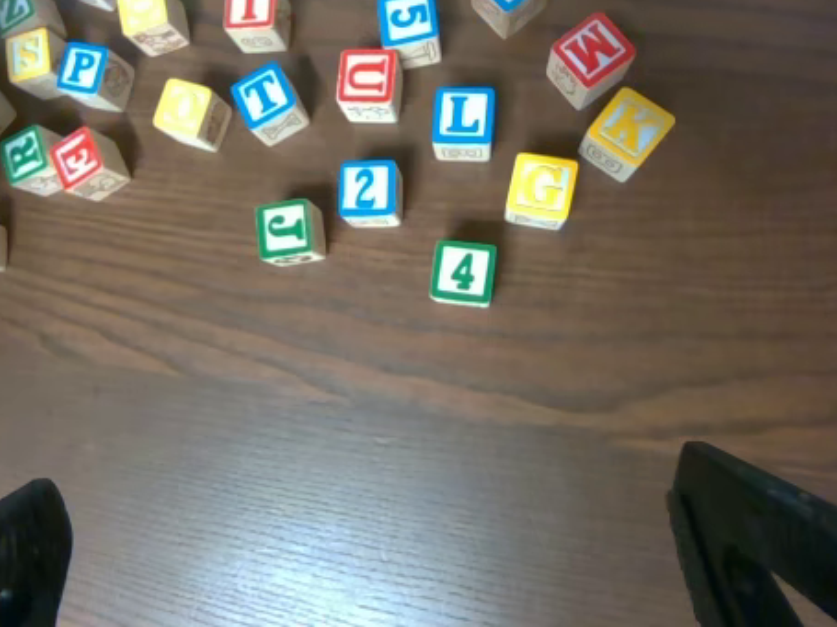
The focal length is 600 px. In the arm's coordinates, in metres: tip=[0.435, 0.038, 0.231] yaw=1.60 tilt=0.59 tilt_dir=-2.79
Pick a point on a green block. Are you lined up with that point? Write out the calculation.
Green block: pixel (462, 260)
Going straight down, the gripper lands at: (440, 414)
Gap right in the picture ~ 0.014 m
Gap up in the picture ~ 0.079 m
Picture right, in the arm's axes = (cos(yaw), sin(yaw)) = (cos(1.60), sin(1.60)) = (-0.029, 1.000)
Picture up, in the arm's axes = (-sin(yaw), cos(yaw)) = (-1.000, -0.029)
Move = gap right * picture right + gap up * picture up = 0.014 * (-0.029, 1.000) + 0.079 * (-1.000, -0.029) = (-0.079, 0.012) m
Target = tip + move = (0.435, 0.038) + (-0.079, 0.012) = (0.356, 0.050) m
Length of the move = sqrt((-0.079)**2 + 0.012**2) = 0.080 m
Lined up (within 0.02 m)? 0.080 >= 0.02, so no
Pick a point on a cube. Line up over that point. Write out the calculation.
Cube: pixel (291, 234)
Going straight down, the gripper lands at: (440, 414)
Gap right in the picture ~ -0.076 m
Gap up in the picture ~ 0.095 m
Picture right, in the arm's axes = (cos(yaw), sin(yaw)) = (cos(1.60), sin(1.60)) = (-0.029, 1.000)
Picture up, in the arm's axes = (-sin(yaw), cos(yaw)) = (-1.000, -0.029)
Move = gap right * picture right + gap up * picture up = -0.076 * (-0.029, 1.000) + 0.095 * (-1.000, -0.029) = (-0.093, -0.079) m
Target = tip + move = (0.435, 0.038) + (-0.093, -0.079) = (0.342, -0.041) m
Length of the move = sqrt((-0.093)**2 + (-0.079)**2) = 0.122 m
Lined up already (within 0.02 m)? 0.122 >= 0.02, so no
